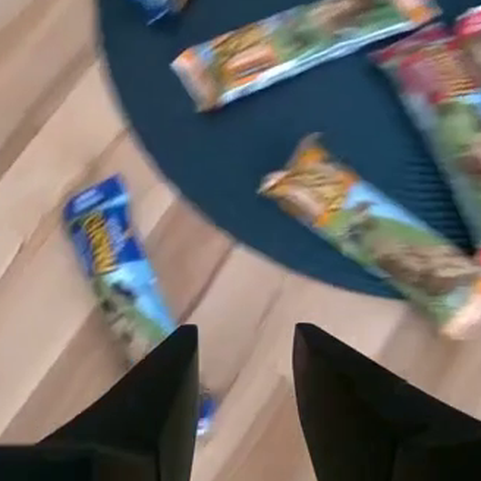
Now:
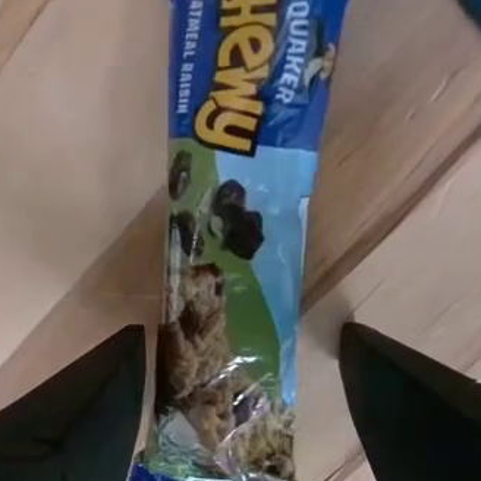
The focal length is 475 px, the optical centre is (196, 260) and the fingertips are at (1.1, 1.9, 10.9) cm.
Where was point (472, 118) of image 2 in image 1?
[218, 256]
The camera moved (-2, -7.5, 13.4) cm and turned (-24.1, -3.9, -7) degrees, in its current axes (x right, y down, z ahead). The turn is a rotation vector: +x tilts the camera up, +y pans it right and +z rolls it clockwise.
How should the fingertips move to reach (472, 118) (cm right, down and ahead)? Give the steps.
Same point in image 1: (218, 256)
Lens distortion: small
Corrected for the turn = (218, 256) rotated by (24.1, 3.9, 7) degrees = (268, 48)
Disparity in x = 268 − 472 = -204 px
Pixels from centre = 268 − 196 = 72 px
Depth = (focal length × move right − pixels from centre × move ahead) / disparity = (475 × (-2) − 72 × 13.4) / (-204) = (-950 − 964.8) / (-204) = -1914.8 / (-204) = 9.4 cm
Right of the camera = (x − centre x) × depth / focal length = (472 − 196) × 9.4 / 475 = 5.5 cm
Down from the camera = (y − centre y) × depth / focal length = (118 − 260) × 9.4 / 475 = -2.8 cm
Offset = (right, down, depth) − fingertips = (5.5, -2.8, 9.4) − (1.1, 1.9, 10.9) = (4.4, -4.7, -1.5) cm
Would the fingertips close on that exact spot? no
